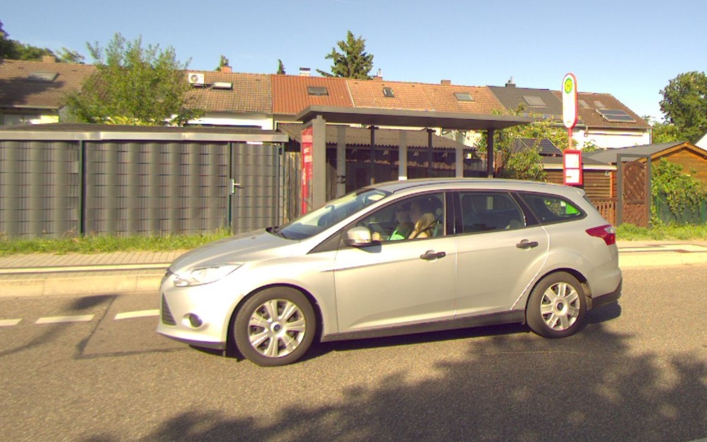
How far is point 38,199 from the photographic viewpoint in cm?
1079

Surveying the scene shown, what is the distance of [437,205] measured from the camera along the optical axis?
5.48 m

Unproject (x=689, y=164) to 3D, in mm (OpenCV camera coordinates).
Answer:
(9959, -1580, 16040)

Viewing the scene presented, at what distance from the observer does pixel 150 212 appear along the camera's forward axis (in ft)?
37.5

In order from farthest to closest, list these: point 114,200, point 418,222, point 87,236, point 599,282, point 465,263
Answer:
point 114,200, point 87,236, point 418,222, point 599,282, point 465,263

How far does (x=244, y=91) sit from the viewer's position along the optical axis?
1367 inches

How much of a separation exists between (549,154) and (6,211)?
469 inches

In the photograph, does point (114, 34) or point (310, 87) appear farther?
point (310, 87)

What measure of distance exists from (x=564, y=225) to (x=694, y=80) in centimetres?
8295

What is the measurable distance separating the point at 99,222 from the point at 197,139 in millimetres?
2200

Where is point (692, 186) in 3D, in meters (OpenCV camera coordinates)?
(9.70, -0.91, 15.52)

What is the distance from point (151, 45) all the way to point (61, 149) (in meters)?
15.0

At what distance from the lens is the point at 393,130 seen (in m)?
13.8

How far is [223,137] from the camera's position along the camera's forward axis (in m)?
11.7

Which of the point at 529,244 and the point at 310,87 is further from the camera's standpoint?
the point at 310,87

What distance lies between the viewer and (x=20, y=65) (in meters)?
34.8

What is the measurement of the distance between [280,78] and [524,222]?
33.2m

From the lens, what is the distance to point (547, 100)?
38.3 meters

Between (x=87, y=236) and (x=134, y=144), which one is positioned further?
(x=134, y=144)

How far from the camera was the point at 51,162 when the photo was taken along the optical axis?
1080 cm

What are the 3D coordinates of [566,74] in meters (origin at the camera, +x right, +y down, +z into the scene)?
(4.67, -3.08, 12.06)

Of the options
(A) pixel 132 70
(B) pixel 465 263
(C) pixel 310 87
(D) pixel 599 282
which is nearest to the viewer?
(B) pixel 465 263

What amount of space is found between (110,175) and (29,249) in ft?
7.35
